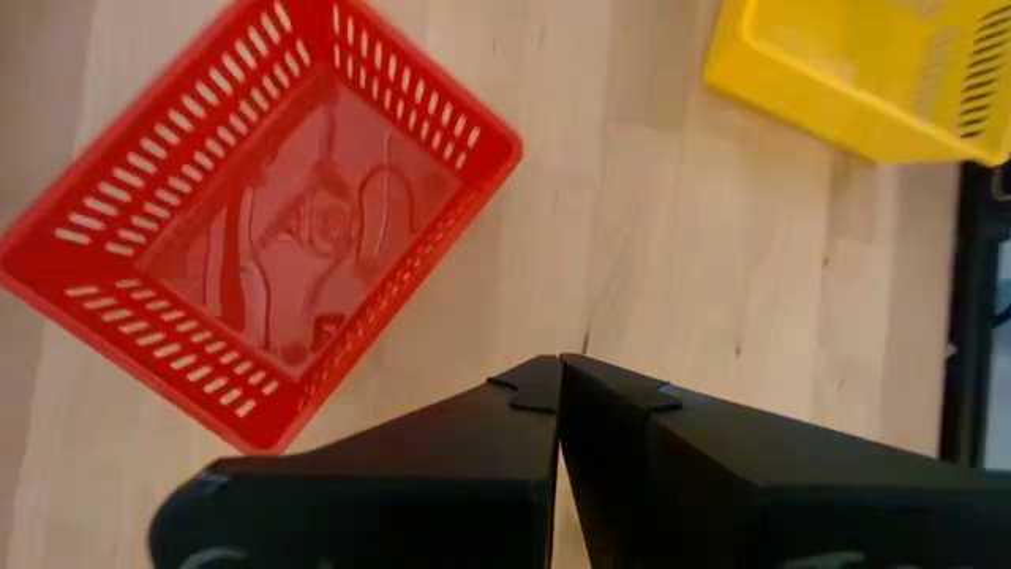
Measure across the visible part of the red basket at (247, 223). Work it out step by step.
Real size ≈ 15.5 cm
Opposite edges: (124, 368), (398, 32)
Size in the image = sqrt((398 - 124)^2 + (368 - 32)^2) = 434 px
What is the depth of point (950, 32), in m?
0.29
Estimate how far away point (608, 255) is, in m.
0.27
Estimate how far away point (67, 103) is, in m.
0.22
